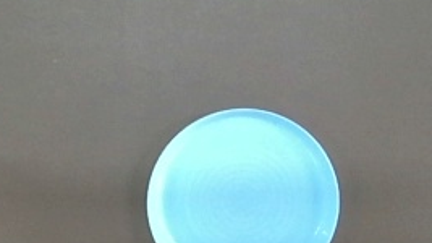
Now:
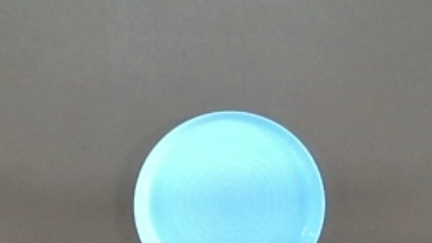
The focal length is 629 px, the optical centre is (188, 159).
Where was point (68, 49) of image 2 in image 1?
[85, 41]
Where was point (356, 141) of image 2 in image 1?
[372, 142]
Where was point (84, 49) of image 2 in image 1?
[101, 42]
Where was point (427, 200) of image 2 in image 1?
out of view
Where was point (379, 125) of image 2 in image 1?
[395, 126]
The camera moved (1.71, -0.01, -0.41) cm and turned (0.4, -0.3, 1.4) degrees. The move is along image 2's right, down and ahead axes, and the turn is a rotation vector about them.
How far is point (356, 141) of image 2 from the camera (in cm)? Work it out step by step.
Same point in image 1: (372, 142)
Lens distortion: small
With the camera's turn undone = (372, 142) rotated by (-0.4, 0.3, -1.4) degrees = (375, 142)
Parallax in x = 375 - 356 = 19 px
Pixels from centre = 375 - 188 = 187 px
Depth = (focal length × move right - pixels from centre × move ahead) / parallax = (629 × 1.71 - 187 × (-0.41)) / 19 = (1075.59 - (-76.67)) / 19 = 1152.26 / 19 = 60.6 cm
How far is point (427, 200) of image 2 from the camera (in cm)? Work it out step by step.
Same point in image 1: out of view, so can't triangulate
Depth ≈ 62.0 cm
